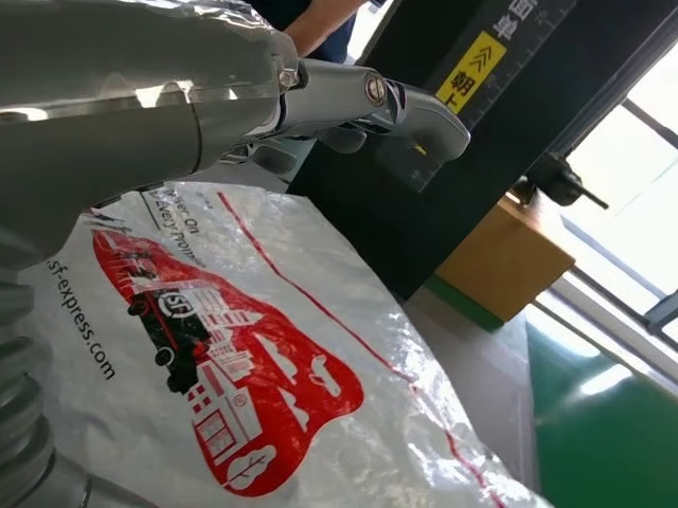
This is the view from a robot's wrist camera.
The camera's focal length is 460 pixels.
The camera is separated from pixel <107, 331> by 16.6 cm.
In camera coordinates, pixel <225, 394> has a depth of 15.9 cm.
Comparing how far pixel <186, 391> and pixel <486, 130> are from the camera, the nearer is pixel <186, 391>.
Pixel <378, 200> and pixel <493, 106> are 11.2 cm apart.
